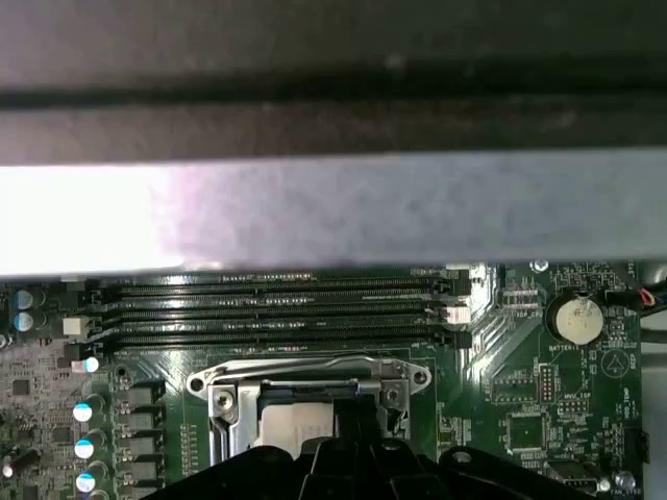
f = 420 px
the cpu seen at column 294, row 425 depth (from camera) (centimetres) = 17
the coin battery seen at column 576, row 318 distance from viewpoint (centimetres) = 17
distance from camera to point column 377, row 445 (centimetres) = 11
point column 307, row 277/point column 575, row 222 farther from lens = point column 307, row 277
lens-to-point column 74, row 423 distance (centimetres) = 17
